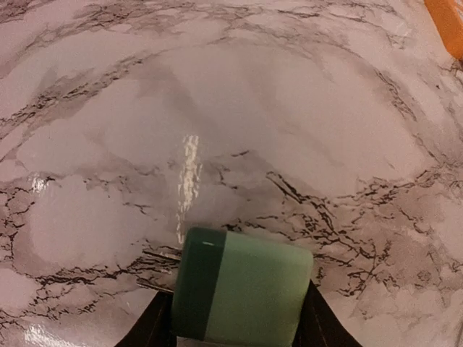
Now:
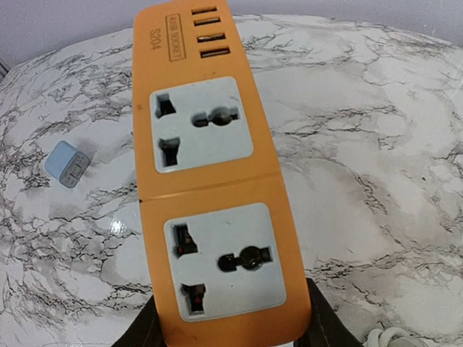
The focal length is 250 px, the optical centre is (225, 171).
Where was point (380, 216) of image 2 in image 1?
[410, 122]
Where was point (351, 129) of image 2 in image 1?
[357, 19]
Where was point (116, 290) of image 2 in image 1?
[43, 286]
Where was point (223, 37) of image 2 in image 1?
out of view
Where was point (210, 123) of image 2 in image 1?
out of view
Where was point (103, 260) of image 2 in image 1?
[11, 237]
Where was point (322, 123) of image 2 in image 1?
[322, 6]
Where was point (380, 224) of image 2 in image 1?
[413, 132]
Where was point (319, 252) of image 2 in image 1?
[358, 169]
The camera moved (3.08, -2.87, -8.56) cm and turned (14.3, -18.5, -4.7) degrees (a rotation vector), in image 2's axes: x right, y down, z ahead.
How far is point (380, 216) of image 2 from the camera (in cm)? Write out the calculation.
Match in image 1: (410, 122)
Lens distortion: too large to triangulate
Depth ≈ 17.1 cm
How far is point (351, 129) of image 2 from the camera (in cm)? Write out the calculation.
Match in image 1: (357, 19)
Lens distortion: too large to triangulate
Depth ≈ 21.1 cm
